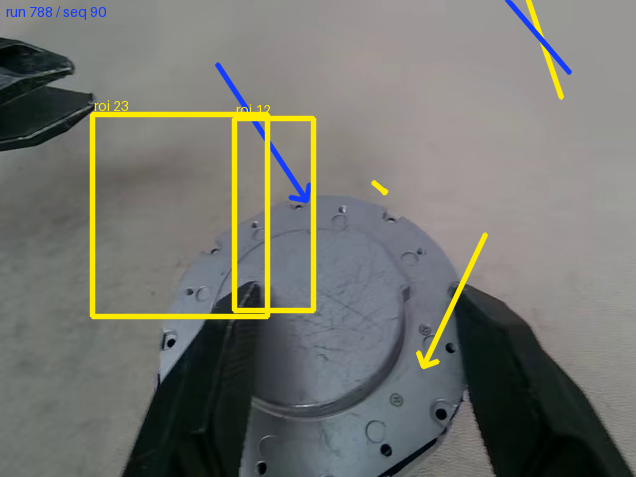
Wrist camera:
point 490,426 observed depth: 3.0 in
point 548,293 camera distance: 5.7 in
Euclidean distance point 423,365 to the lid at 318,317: 1.1 in
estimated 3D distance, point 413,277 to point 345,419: 1.6 in
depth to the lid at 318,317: 3.9 in
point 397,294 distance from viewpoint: 3.9 in
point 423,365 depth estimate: 3.6 in
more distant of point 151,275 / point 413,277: point 151,275
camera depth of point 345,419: 3.4 in
